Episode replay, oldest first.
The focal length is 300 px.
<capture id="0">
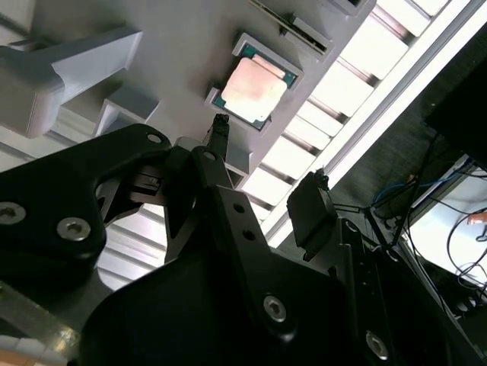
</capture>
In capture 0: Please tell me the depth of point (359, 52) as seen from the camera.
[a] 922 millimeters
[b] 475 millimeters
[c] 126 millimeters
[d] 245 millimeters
[d]
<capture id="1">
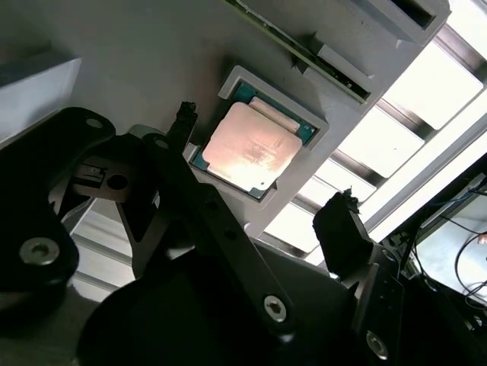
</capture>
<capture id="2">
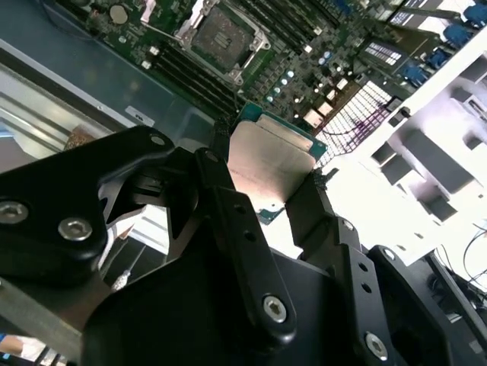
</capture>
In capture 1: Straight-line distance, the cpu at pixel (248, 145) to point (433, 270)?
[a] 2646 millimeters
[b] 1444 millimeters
[b]
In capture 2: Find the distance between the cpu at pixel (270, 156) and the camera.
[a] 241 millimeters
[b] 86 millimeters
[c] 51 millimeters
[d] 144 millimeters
[d]
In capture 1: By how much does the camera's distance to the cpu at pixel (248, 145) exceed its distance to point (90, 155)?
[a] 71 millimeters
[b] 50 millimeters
[a]
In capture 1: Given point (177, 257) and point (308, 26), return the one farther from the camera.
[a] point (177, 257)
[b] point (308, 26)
[b]
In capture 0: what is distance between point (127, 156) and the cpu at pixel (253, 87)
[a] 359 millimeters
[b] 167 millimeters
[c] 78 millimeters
[b]
